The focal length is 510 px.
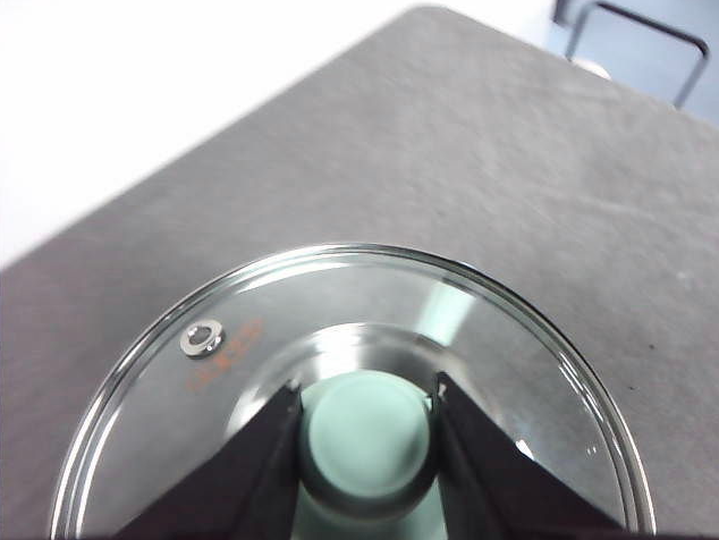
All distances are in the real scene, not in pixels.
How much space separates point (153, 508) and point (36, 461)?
0.415m

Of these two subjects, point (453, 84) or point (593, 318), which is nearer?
point (593, 318)

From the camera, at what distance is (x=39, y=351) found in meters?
0.461

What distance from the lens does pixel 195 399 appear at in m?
0.160

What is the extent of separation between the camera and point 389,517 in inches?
3.78

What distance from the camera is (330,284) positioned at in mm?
180

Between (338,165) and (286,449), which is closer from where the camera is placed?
(286,449)

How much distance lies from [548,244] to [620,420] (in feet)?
1.386

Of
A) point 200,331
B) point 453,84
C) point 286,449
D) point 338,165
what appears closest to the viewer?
point 286,449

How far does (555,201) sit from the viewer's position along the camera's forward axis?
1.905 feet

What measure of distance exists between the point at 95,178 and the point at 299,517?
52.6 cm

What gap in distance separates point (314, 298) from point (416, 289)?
36 mm

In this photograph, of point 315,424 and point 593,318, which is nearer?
point 315,424

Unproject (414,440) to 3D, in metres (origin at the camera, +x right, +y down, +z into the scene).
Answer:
(0.011, 0.033, 0.100)

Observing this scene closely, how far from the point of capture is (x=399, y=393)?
106 mm

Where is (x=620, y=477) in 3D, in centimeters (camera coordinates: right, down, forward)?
(7.1, 5.7, 14.0)

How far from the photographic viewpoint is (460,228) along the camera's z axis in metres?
0.555

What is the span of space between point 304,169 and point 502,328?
1.519ft

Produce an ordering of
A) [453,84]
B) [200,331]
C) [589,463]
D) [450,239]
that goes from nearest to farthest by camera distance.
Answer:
[589,463] → [200,331] → [450,239] → [453,84]

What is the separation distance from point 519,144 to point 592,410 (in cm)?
53.7

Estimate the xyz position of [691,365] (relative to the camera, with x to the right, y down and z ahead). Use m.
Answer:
(0.302, 0.087, 0.467)

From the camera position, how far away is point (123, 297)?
493 mm

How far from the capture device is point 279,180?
1.927ft
